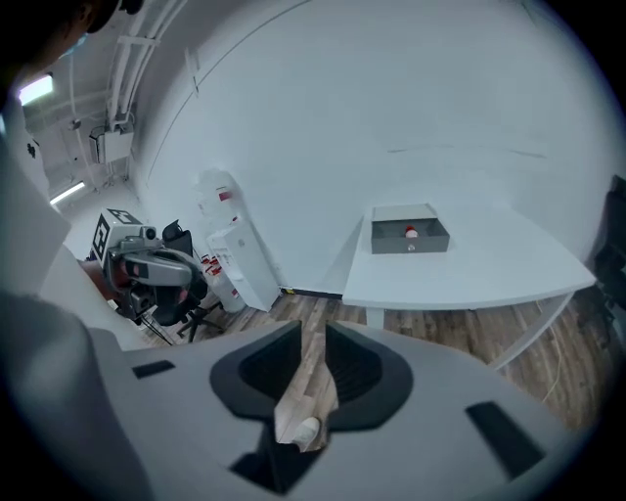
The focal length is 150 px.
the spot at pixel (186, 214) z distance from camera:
1.487 m
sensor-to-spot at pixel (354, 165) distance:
0.645 m
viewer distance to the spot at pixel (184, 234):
1.075 m
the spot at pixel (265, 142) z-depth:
0.733 m
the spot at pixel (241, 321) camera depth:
1.224 m
